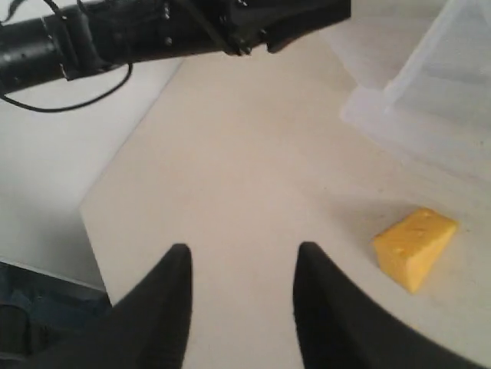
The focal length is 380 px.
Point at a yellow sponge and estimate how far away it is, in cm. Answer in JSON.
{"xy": [414, 245], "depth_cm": 30.1}
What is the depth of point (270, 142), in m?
0.539
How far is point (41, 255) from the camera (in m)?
0.944
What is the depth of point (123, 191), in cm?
77.9
